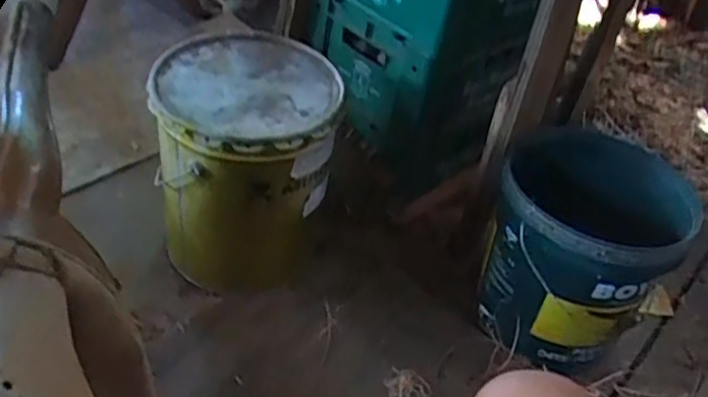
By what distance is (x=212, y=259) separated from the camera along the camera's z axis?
1123 mm

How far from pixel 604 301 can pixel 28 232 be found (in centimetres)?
79.5

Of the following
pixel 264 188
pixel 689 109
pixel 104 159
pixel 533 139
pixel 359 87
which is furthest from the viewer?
pixel 689 109

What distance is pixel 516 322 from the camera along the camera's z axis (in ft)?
3.63

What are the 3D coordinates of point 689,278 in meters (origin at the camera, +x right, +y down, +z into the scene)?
(0.693, 0.165, 1.396)

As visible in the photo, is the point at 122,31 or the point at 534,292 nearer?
the point at 534,292

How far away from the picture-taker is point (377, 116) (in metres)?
1.29

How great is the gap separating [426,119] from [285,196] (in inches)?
14.09

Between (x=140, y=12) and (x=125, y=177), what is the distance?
60.9 cm

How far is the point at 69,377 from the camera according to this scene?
450 millimetres

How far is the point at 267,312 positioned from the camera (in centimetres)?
114.7

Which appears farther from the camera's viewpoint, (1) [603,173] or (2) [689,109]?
(2) [689,109]

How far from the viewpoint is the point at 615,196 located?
128.1cm

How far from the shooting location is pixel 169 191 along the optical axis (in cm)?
107.9

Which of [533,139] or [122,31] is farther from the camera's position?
[122,31]

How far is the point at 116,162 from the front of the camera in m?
1.38

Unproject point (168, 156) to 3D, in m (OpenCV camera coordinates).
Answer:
(-0.283, -0.064, 1.035)

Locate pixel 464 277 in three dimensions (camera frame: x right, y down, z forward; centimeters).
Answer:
(19.7, 14.1, 121.0)

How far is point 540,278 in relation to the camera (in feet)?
3.37

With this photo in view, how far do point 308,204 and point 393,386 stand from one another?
1.042 feet

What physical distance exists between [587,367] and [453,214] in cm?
35.6

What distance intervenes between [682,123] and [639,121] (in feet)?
0.44

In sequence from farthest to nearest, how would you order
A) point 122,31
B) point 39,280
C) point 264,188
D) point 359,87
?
1. point 122,31
2. point 359,87
3. point 264,188
4. point 39,280
